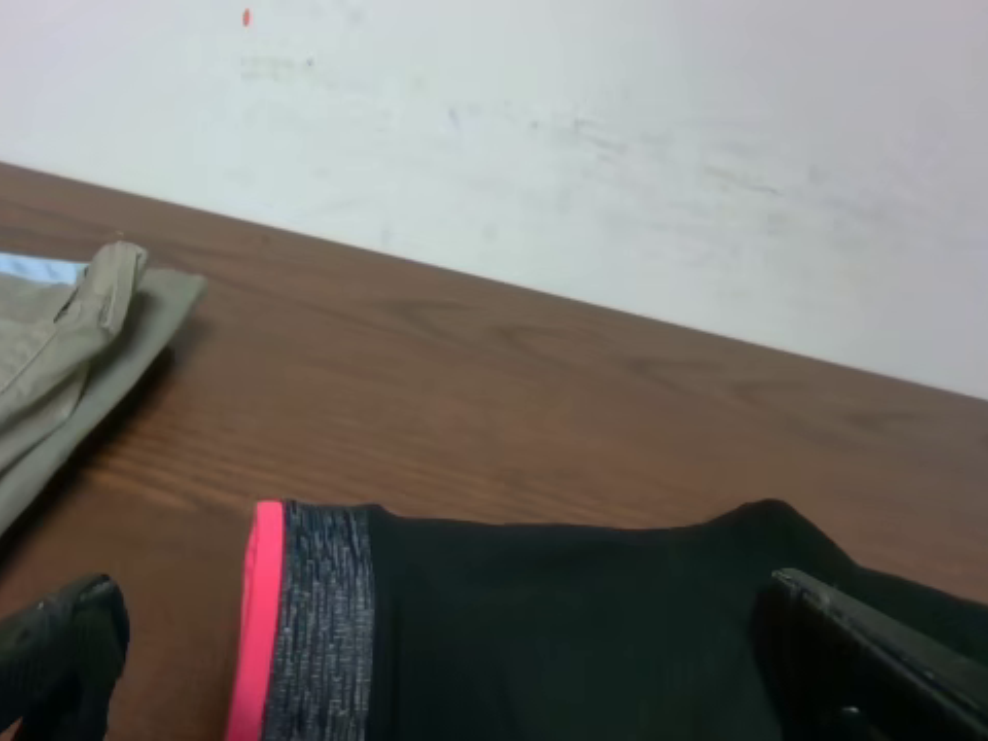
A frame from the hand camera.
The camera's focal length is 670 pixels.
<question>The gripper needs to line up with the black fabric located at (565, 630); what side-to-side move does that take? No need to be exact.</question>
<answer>2 inches right</answer>
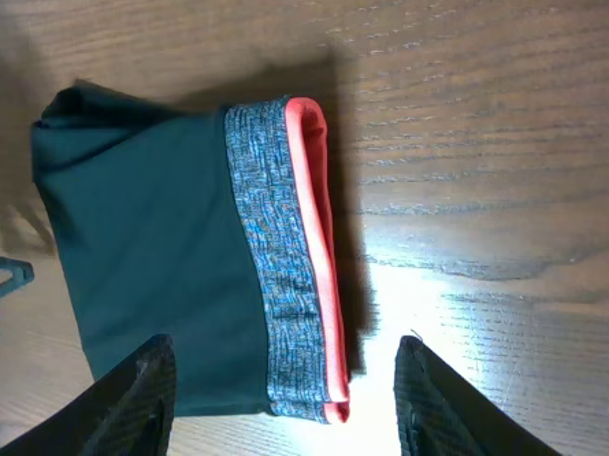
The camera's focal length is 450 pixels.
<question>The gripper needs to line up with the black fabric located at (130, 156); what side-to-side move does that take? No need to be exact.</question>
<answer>4 inches left</answer>
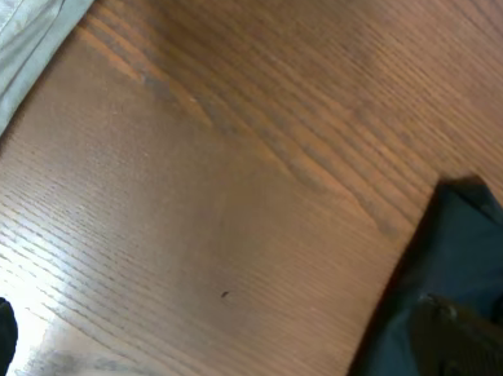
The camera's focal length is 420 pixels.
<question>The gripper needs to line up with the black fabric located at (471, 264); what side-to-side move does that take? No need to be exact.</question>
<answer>9 inches right</answer>
